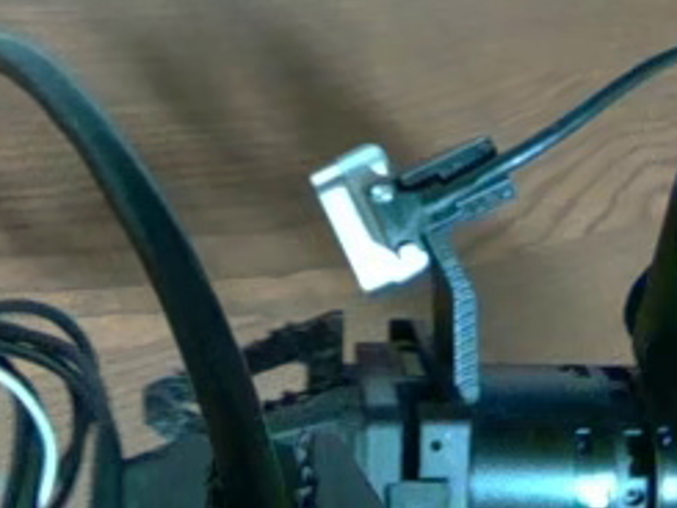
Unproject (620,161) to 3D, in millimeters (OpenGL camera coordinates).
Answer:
(218, 73, -717)

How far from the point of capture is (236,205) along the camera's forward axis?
503mm

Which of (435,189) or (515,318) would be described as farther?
(515,318)

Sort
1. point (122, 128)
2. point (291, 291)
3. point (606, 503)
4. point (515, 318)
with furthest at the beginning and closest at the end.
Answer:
point (515, 318), point (291, 291), point (122, 128), point (606, 503)

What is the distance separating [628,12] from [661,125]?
0.104 meters

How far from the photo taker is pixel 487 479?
26.6cm

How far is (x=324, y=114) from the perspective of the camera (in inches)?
21.82

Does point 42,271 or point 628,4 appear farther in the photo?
point 628,4

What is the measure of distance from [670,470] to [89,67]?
34.1 cm

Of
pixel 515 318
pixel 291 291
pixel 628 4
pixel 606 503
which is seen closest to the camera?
pixel 606 503

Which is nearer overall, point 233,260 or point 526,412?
point 526,412

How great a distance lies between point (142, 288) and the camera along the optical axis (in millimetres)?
459

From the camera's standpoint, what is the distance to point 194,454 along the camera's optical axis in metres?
0.087

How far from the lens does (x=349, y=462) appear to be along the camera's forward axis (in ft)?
0.286

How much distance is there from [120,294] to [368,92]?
0.728 ft

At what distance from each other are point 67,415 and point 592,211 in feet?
1.396

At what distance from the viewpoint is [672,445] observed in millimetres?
269

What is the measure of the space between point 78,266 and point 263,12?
20.6 centimetres

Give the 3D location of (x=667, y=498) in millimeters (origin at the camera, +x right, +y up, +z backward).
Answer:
(91, -68, -268)

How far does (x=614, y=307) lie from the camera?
2.199 feet

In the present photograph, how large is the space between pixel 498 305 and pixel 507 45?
0.659ft

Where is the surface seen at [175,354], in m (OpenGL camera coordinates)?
(-0.084, -0.051, -0.462)

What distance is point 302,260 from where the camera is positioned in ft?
1.710
